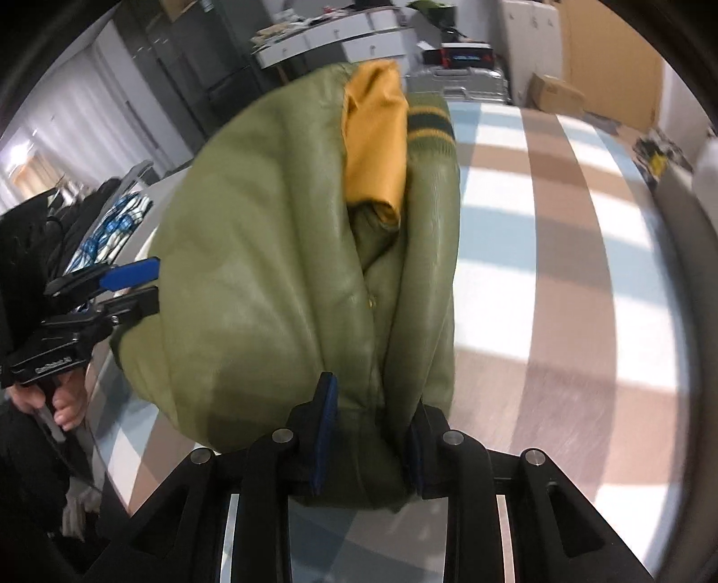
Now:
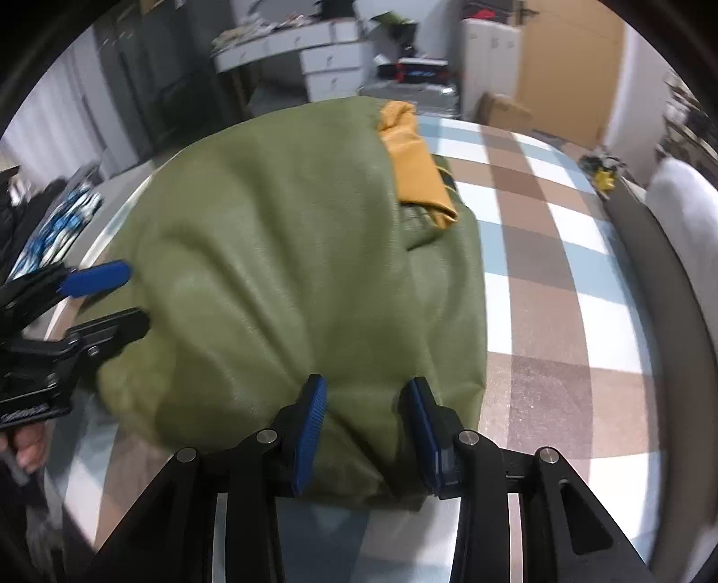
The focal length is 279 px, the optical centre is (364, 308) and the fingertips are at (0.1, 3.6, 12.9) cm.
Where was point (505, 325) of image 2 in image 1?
[526, 328]
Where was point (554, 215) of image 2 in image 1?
[596, 206]
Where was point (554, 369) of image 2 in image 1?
[575, 378]
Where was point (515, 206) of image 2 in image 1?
[553, 195]
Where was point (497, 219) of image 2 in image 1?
[531, 210]
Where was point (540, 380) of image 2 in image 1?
[557, 390]
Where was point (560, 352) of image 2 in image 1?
[586, 360]
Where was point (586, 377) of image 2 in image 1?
[611, 389]
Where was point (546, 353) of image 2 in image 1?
[569, 361]
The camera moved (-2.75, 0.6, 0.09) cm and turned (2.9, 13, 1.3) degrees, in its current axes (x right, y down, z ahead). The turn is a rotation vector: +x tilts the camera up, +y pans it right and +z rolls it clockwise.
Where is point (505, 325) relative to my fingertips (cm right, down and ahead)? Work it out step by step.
In image 1: (526, 328)
Lens distortion: too large to triangulate
Depth ≈ 16.5 cm
Right of the camera ≈ 9.2 cm
Down from the camera ≈ 1.1 cm
Offset = (right, down, depth) - fingertips = (9.2, 1.1, 16.5) - (0.1, 3.6, 12.9) = (9.1, -2.5, 3.6) cm
Between the fingers? no
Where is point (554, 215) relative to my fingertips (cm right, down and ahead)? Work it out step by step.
In image 1: (596, 206)
Lens distortion: too large to triangulate
Depth ≈ 22.4 cm
Right of the camera ≈ 19.4 cm
Down from the camera ≈ -9.5 cm
Offset = (right, down, depth) - fingertips = (19.4, -9.5, 22.4) - (0.1, 3.6, 12.9) = (19.3, -13.1, 9.5) cm
Between the fingers? no
